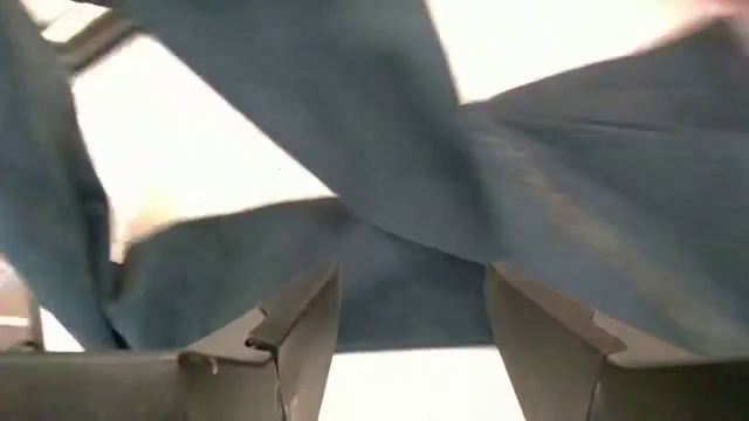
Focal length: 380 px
In the photo, the garment at pixel [570, 179] is found to the right of the gripper.
Measured along the approach axis, the fingertips are short of the garment at pixel [570, 179] by 15.4 cm.
